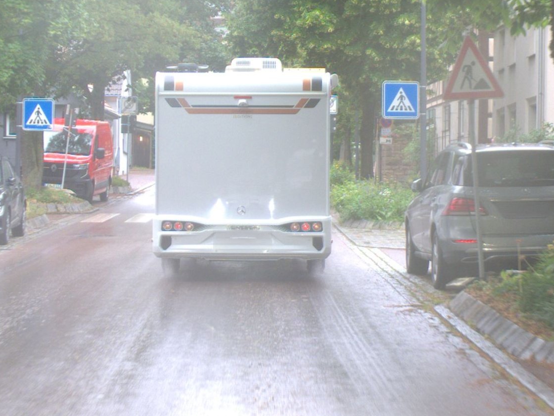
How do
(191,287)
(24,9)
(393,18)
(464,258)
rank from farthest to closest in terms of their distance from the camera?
(393,18), (24,9), (191,287), (464,258)

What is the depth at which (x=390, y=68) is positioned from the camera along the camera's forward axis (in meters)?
46.3

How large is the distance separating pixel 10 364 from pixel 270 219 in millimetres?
8414

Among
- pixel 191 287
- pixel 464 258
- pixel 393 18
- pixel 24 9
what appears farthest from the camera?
pixel 393 18

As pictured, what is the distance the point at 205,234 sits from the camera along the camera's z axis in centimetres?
2090

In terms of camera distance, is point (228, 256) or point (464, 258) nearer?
point (464, 258)

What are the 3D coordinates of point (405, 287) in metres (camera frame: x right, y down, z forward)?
(1.55, 0.94, 20.48)

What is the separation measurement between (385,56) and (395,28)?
80 centimetres

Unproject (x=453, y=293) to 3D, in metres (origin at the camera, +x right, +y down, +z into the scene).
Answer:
(2.04, 0.98, 19.80)

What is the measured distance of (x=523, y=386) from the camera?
39.0ft

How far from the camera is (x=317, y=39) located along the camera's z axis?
4620 cm

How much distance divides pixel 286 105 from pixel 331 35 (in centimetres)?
2722

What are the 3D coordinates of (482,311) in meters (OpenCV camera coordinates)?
(1.99, 0.99, 16.62)

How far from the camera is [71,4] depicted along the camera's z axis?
32.9 meters

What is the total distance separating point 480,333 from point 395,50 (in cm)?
3161

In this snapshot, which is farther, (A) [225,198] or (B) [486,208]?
(A) [225,198]

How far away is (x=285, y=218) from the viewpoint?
21.0 m

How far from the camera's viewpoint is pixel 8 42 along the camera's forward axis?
3436 cm

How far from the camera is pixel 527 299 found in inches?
645

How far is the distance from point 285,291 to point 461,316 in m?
3.92

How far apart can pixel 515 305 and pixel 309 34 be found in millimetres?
30699

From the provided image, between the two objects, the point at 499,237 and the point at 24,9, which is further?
the point at 24,9

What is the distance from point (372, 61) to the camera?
46.7 m
